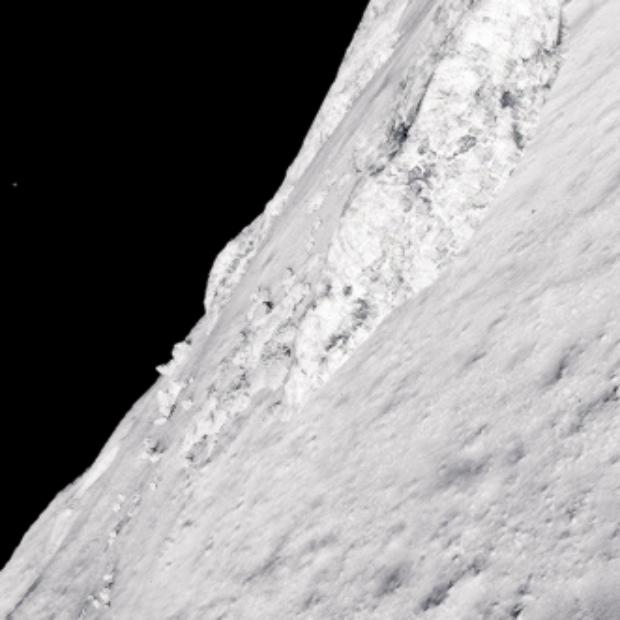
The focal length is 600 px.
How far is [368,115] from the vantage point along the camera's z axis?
79.1ft

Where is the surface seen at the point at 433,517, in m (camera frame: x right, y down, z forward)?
(1.93, 3.26, 8.87)

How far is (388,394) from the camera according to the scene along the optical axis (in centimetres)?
1252

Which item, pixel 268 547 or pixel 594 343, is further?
pixel 268 547

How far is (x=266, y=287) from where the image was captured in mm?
23582

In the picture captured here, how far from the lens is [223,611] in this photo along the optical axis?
41.4 feet

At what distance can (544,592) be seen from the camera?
251 inches

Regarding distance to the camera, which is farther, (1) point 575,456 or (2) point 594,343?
(2) point 594,343

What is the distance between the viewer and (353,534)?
34.1 feet

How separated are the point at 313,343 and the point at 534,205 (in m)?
6.30

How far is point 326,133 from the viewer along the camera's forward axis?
29591 millimetres

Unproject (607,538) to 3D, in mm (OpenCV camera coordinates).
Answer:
(3325, 2554, 6174)

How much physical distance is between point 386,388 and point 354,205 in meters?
4.89

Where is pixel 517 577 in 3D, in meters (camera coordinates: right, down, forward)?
(2.55, 3.29, 6.81)

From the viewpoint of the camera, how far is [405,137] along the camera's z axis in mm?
14937

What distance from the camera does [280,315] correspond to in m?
19.8

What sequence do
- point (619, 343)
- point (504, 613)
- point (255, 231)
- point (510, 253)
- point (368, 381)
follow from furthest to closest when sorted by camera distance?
point (255, 231)
point (368, 381)
point (510, 253)
point (619, 343)
point (504, 613)

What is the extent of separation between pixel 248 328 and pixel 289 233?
4.58 meters

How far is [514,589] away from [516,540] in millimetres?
663

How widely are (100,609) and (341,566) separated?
1435cm

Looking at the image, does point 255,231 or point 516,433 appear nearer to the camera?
point 516,433

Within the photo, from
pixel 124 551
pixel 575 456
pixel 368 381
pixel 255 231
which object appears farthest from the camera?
pixel 255 231

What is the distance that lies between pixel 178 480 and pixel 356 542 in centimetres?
1174
